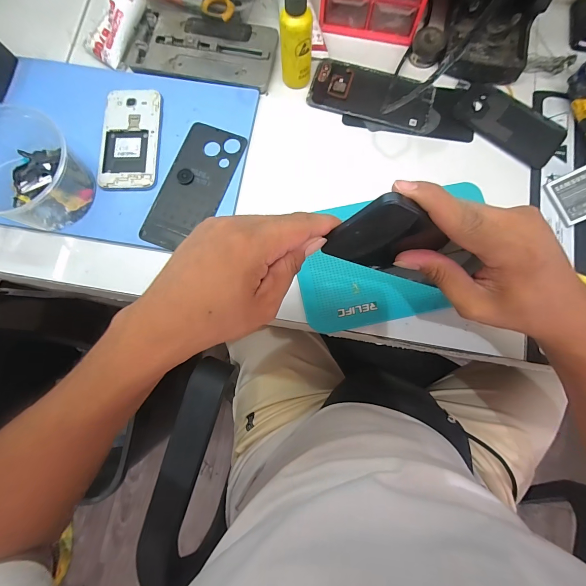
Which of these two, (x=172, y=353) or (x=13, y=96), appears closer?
(x=172, y=353)

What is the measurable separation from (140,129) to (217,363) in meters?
0.321

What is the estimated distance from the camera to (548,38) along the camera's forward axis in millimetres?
387

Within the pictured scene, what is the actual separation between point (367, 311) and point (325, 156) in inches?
7.84

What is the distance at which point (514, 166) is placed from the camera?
36.1 cm

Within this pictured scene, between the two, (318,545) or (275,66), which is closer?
(318,545)

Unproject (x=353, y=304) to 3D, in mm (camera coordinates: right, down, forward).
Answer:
(67, 12, 332)

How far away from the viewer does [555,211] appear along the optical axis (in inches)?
13.61

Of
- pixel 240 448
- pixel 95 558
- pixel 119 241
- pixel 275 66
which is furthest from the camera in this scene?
pixel 95 558

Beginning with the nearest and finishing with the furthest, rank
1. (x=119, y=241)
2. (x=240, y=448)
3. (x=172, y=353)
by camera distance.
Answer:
(x=172, y=353) → (x=119, y=241) → (x=240, y=448)

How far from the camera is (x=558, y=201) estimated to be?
0.343m

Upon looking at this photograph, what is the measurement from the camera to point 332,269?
339mm

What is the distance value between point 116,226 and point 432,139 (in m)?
0.387

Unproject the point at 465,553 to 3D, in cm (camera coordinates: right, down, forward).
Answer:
(10.9, 16.5, 18.8)

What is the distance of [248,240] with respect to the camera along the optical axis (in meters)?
0.178

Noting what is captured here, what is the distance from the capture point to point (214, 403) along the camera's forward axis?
436 millimetres

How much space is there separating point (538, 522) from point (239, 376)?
1.169 metres

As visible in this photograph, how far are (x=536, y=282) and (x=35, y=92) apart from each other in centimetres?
56.8

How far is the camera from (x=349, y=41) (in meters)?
0.395

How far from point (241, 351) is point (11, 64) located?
0.485 meters

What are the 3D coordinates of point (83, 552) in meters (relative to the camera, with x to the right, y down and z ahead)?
(-0.650, 0.807, 0.944)

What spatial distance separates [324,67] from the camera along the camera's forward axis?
1.272 ft
